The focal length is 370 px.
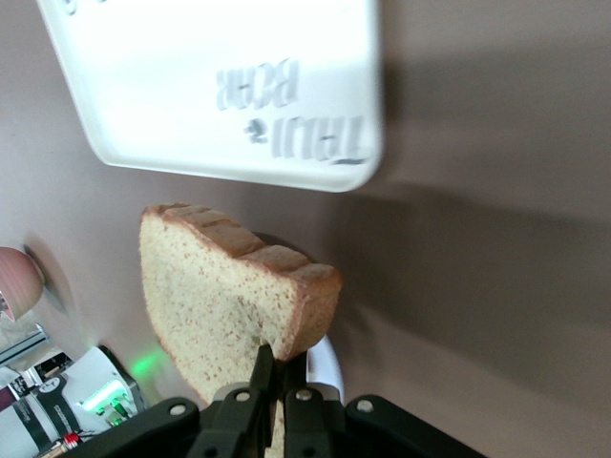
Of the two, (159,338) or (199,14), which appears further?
(199,14)

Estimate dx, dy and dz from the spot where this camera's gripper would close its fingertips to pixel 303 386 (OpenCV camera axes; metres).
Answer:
(0.009, -0.007, -0.041)

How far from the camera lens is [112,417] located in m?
0.827

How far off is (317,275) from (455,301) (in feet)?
0.445

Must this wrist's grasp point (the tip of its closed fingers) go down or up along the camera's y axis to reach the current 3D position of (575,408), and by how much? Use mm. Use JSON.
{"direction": "down", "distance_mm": 48}

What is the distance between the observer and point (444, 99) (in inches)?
7.76

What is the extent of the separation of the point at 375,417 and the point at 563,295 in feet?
0.509

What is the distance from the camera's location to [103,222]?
549 mm

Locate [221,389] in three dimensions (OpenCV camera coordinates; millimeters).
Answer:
(-30, 55, 126)

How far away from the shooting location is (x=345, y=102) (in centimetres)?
23.0

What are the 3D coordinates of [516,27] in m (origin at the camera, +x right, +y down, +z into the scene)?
(0.095, -0.093, 0.167)

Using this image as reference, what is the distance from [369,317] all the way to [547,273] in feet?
0.434

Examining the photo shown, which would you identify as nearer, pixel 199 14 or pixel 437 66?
pixel 437 66

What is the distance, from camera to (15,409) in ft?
2.578

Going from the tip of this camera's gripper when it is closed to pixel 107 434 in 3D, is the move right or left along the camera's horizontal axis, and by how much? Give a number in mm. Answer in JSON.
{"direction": "left", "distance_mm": 42}

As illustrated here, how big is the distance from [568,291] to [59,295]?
105.0 cm

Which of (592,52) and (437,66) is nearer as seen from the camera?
(592,52)

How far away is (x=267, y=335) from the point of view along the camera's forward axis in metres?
0.155

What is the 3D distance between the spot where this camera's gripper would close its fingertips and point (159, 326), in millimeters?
94

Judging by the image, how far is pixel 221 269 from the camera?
0.168m

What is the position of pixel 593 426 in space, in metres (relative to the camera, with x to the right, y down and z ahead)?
(0.170, 0.117, 0.219)

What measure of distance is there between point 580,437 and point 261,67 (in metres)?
0.317

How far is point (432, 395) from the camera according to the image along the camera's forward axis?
286mm

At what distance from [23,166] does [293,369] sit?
2.491 ft

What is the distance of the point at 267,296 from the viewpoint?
15.1 centimetres

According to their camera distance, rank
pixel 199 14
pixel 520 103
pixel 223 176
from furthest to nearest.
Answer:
1. pixel 223 176
2. pixel 199 14
3. pixel 520 103

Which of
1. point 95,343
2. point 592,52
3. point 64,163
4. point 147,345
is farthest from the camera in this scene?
point 95,343
